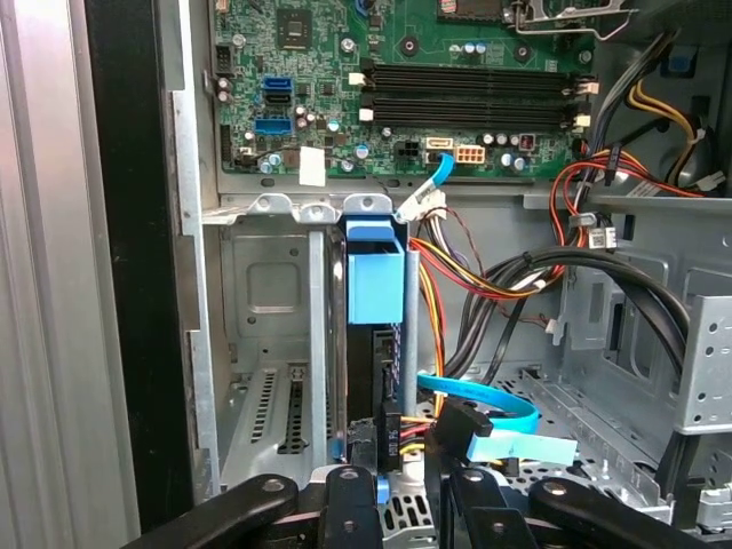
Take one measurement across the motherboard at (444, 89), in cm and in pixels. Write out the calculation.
Actual size ≈ 23.9 cm
Endpoints: (216, 89), (596, 89)
Size in the image = 596 - 216 = 380 px
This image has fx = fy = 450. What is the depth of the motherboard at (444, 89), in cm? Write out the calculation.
Distance = focal length · actual size / size in the image = 450 · 23.9 / 380 = 28.3 cm
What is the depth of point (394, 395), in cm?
18.5
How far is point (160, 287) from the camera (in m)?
0.143
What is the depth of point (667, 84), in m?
0.322
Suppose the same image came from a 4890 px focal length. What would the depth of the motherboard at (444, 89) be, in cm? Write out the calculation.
Distance = focal length · actual size / size in the image = 4890 · 23.9 / 380 = 307.6 cm
